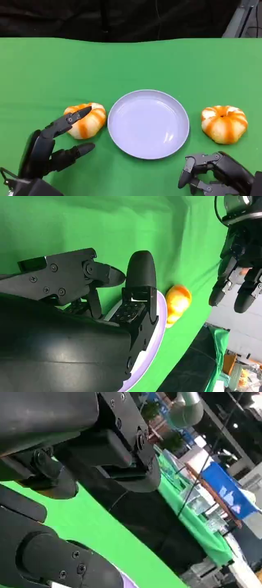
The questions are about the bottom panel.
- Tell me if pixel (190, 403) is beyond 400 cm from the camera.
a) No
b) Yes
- a)
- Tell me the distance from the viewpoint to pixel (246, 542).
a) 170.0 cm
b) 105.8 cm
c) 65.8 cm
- a)
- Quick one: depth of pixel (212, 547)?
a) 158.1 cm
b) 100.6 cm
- b)
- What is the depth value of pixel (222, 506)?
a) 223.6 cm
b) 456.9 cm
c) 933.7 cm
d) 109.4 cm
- d)
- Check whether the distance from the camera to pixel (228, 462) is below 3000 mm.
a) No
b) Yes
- a)
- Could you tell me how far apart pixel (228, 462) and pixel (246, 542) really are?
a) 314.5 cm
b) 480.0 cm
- b)
